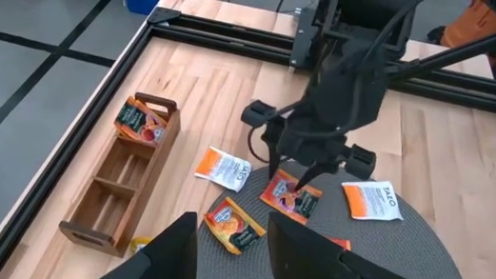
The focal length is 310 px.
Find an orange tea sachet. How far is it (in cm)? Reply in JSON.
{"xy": [236, 229], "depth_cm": 43.3}
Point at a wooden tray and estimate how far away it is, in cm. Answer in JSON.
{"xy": [113, 208], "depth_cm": 45.1}
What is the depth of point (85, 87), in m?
1.76
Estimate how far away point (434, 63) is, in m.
0.55
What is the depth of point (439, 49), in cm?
67.4
